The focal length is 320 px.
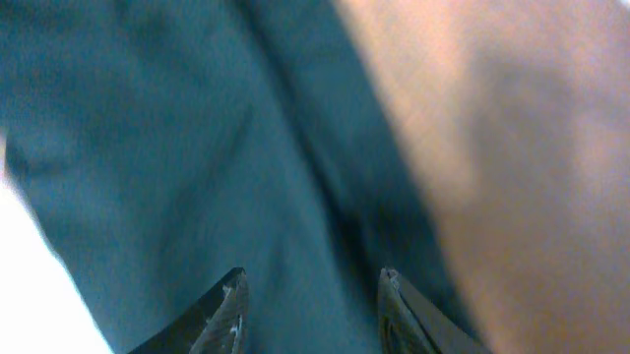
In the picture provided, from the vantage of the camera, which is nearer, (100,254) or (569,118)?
(100,254)

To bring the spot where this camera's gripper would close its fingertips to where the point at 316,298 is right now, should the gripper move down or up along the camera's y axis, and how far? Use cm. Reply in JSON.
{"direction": "down", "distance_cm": 3.1}

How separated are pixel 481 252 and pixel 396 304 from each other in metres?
0.128

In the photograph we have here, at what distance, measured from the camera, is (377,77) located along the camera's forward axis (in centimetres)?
18.3

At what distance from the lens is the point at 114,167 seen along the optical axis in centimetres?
16.7

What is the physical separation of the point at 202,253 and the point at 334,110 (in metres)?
0.105

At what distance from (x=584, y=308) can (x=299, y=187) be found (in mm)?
175

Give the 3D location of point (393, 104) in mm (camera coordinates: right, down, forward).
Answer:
(46, -41, 183)

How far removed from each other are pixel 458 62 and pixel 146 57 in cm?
17.8

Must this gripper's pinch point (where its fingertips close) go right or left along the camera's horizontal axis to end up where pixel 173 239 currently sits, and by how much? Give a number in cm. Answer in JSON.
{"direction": "left", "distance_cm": 7.2}

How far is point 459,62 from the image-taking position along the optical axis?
18.7 centimetres

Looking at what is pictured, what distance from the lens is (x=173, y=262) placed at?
0.166 meters

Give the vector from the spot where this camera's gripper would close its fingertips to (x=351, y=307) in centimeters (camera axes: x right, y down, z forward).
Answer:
(2.2, 3.6, 7.6)

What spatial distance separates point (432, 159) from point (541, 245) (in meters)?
0.080

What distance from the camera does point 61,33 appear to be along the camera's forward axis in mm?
173

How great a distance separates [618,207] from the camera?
0.609ft

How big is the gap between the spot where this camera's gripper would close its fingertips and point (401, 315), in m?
0.031

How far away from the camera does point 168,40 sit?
0.575 feet

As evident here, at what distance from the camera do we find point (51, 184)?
164 millimetres

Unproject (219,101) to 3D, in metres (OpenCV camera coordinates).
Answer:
(-0.051, -0.040, 0.173)

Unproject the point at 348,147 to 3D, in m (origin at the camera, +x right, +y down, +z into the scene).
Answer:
(0.020, -0.016, 0.178)

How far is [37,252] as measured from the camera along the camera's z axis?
163 mm

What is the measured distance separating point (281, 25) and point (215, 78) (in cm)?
4.9
